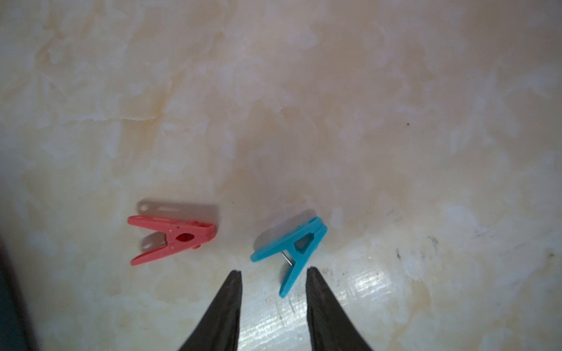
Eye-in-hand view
What's the straight distance from the blue clothespin located at x=291, y=249 over to the surface at x=259, y=267 (centimetres)? About 2.8 centimetres, straight-line.
What is the distance between the red clothespin located at x=173, y=237 and the surface at x=63, y=80, measured point to point (centimetres)? Best guess: 14.1 centimetres.
How far back from the lens is the red clothespin located at x=173, y=237 (centimetres)? That's 12.6 centimetres.
